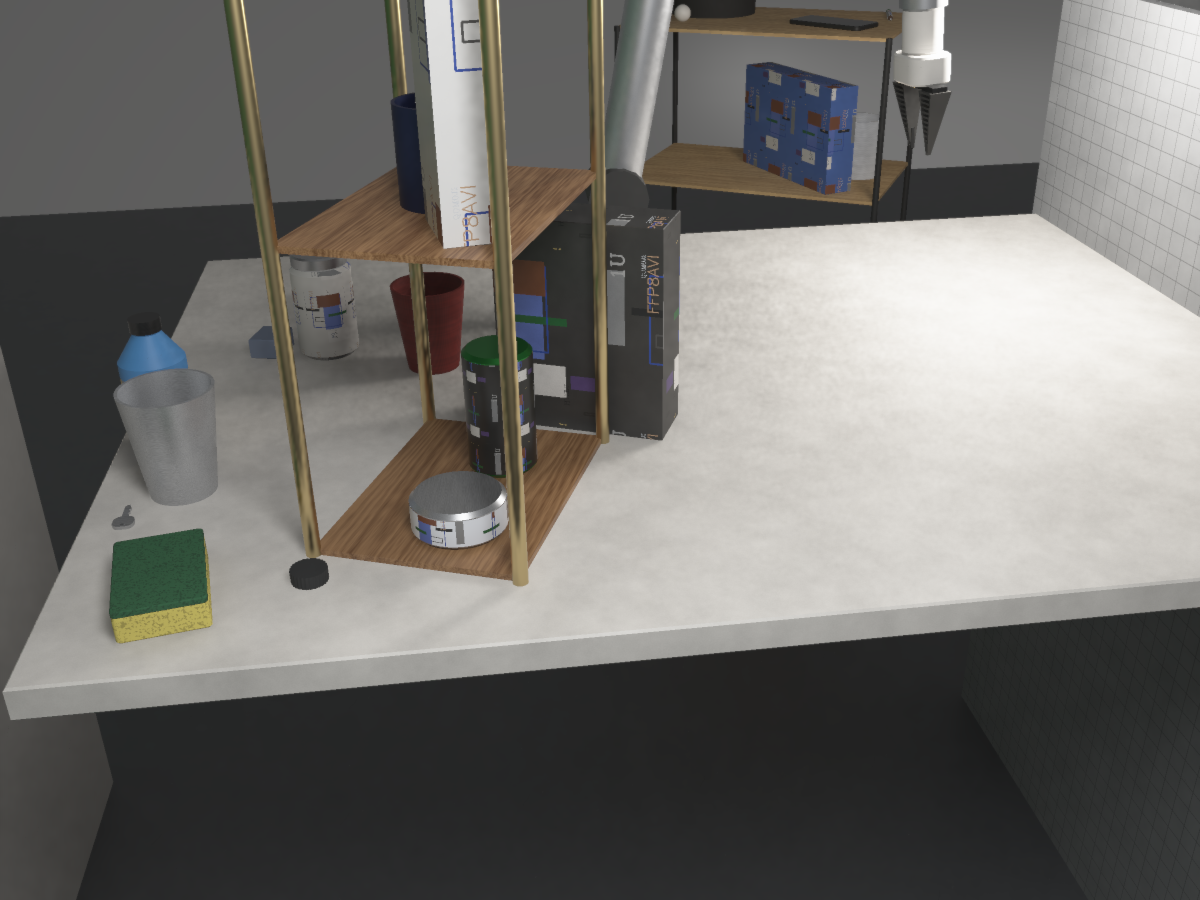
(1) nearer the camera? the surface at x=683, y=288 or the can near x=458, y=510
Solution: can near x=458, y=510
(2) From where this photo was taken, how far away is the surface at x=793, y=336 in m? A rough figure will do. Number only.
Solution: 1.5
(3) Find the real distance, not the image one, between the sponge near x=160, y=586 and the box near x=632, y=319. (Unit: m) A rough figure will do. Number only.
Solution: 0.5
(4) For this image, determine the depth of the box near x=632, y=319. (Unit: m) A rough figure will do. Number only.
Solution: 1.2
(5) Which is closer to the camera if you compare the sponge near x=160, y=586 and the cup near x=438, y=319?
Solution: sponge
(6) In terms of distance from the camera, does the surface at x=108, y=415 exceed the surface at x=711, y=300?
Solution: yes
